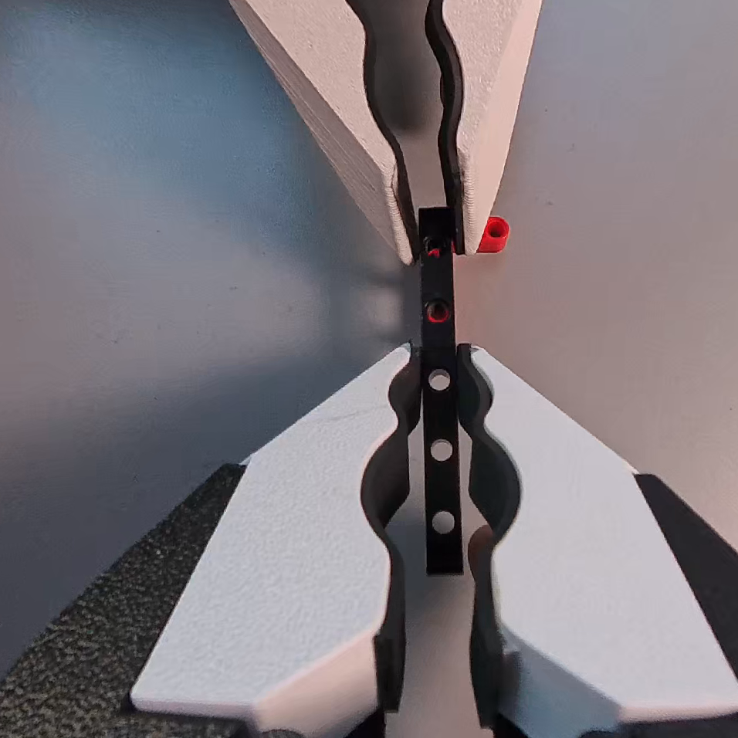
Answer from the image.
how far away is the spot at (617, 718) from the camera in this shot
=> 58 mm
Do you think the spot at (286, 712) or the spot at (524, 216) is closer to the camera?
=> the spot at (286, 712)
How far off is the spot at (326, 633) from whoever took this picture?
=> 70 mm
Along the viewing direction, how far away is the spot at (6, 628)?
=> 170 mm
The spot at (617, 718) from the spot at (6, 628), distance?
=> 165 mm
